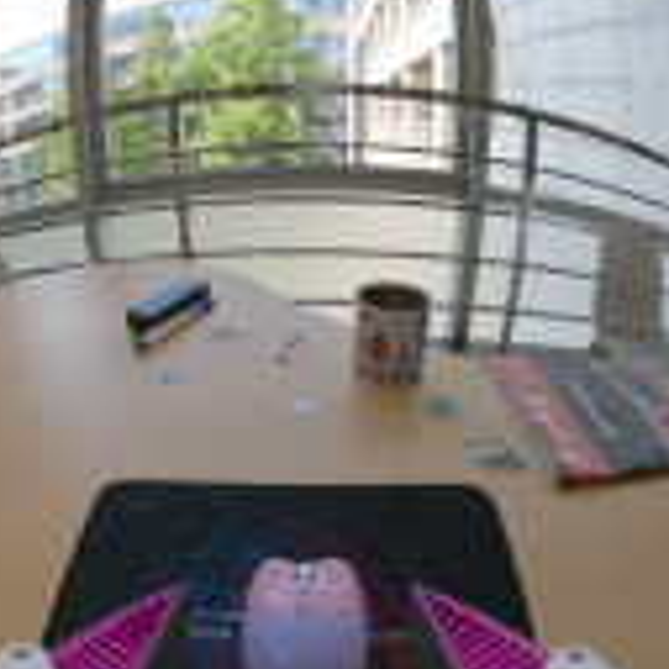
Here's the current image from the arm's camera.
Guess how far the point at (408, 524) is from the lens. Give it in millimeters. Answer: 295 mm.
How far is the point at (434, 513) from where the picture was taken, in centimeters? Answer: 30.6 cm.
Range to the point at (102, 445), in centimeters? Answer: 35.9 cm.
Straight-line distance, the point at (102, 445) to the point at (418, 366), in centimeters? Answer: 30.6 cm.
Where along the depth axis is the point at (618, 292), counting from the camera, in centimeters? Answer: 132.7 cm.
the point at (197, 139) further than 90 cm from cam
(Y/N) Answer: Y.
